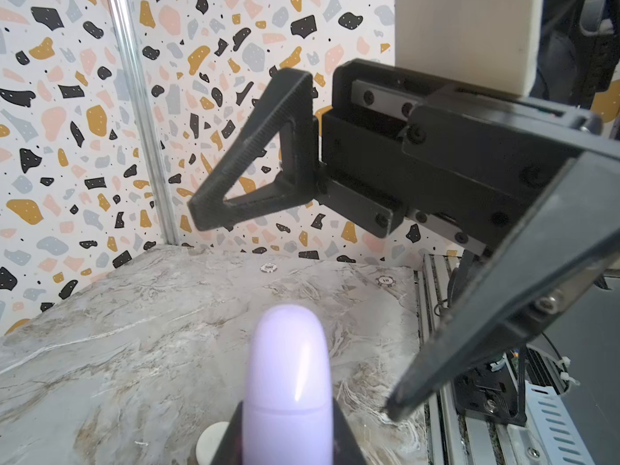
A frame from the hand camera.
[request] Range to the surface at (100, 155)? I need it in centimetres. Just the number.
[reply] 69.2
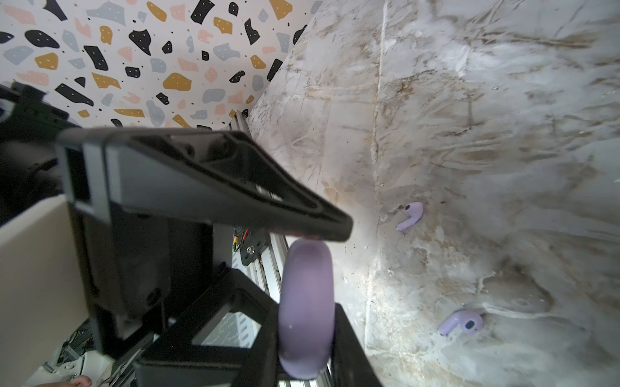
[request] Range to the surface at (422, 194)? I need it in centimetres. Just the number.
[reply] 21.3
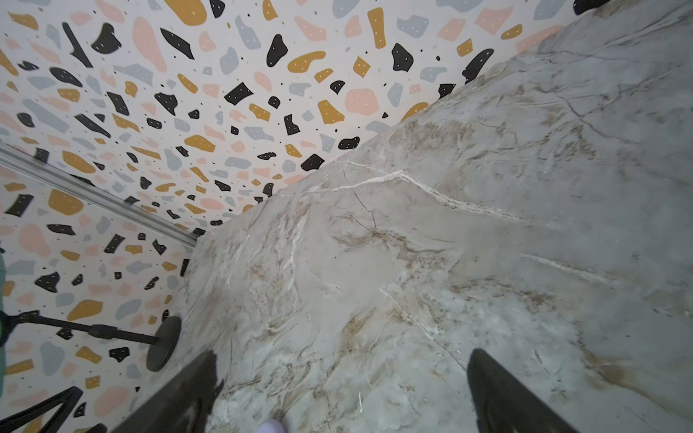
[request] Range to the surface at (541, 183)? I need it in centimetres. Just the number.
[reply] 27.4
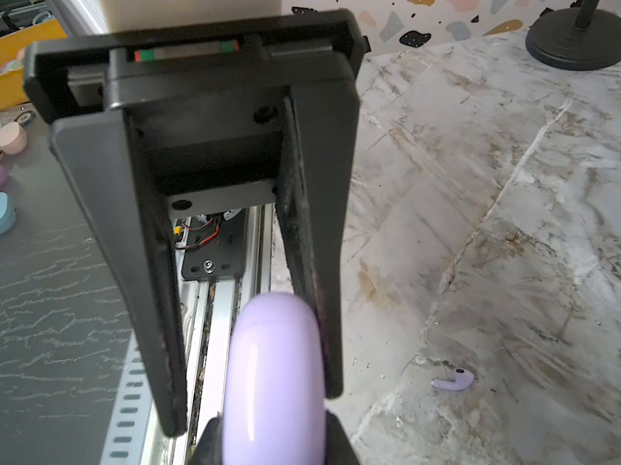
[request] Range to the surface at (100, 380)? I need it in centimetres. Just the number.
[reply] 38.0
